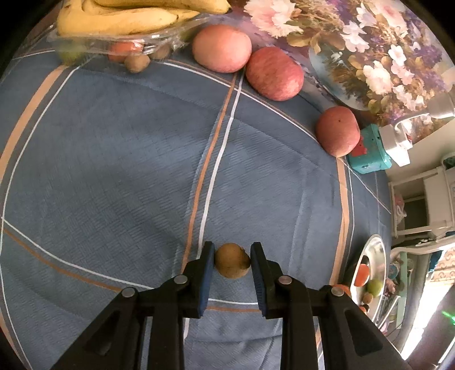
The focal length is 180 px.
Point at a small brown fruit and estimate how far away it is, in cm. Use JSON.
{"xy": [232, 260], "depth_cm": 11.2}
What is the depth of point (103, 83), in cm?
11.2
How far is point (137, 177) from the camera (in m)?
0.12
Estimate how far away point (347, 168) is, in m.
0.27
